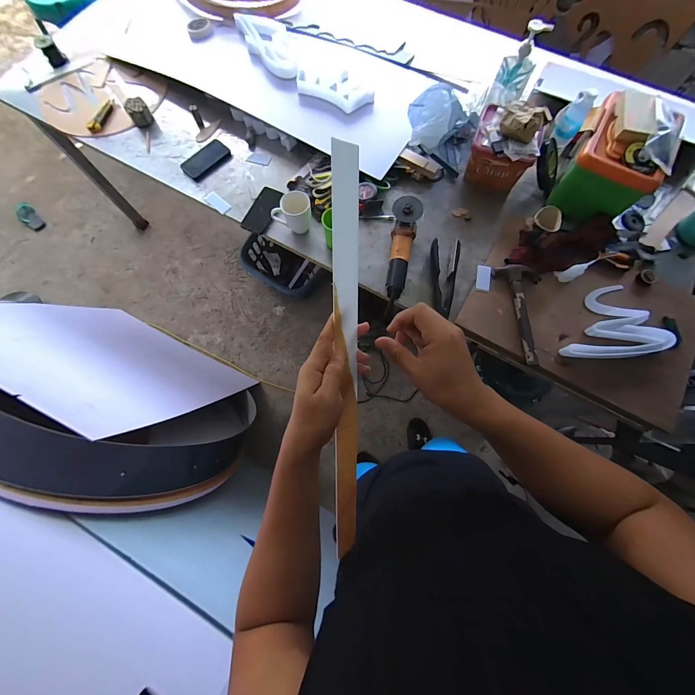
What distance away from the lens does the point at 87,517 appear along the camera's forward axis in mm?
753

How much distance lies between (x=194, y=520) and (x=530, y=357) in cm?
105.9

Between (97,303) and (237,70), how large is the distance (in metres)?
1.33

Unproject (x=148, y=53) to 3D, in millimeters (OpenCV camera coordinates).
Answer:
(-742, -1095, 1132)

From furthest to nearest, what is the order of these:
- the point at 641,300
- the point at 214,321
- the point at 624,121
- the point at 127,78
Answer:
the point at 214,321
the point at 127,78
the point at 641,300
the point at 624,121

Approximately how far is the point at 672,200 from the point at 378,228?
940 millimetres

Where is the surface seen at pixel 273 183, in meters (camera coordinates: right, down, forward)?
(-0.240, -0.535, 0.994)

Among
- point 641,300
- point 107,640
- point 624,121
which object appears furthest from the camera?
point 641,300

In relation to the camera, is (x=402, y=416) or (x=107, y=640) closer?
(x=107, y=640)

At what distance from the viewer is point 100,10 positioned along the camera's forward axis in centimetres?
122.1

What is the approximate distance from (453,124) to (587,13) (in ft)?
4.48

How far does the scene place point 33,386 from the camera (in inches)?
31.77

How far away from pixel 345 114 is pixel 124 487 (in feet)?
4.19

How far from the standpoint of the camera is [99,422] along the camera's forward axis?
79.5cm

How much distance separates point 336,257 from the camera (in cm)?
35.6

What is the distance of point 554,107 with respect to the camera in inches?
39.30

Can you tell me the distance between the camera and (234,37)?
111.9 centimetres

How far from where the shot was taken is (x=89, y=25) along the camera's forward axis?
3.927 ft

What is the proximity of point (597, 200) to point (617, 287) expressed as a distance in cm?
25.3

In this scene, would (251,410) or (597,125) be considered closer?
(597,125)

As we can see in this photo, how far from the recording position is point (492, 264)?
899 millimetres

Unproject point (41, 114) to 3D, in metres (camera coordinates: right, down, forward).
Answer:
(-1.112, -0.847, 1.107)

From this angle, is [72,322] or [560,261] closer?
[560,261]
